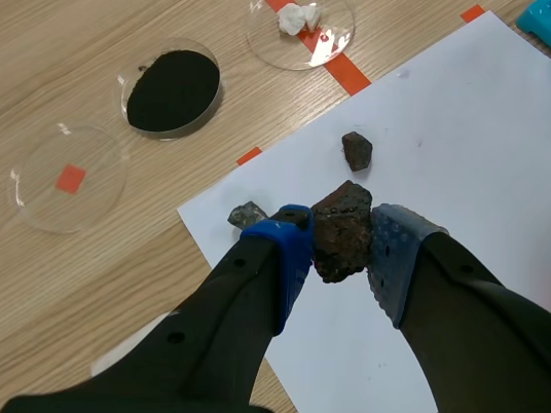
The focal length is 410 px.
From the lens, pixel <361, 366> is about 24.6cm away.
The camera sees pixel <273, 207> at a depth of 29.0cm.
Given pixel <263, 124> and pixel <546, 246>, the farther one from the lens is pixel <263, 124>.
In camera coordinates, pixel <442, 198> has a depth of 27.5cm.
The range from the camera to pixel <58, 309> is 28.8cm.
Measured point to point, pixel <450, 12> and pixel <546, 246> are 20.1cm apart.
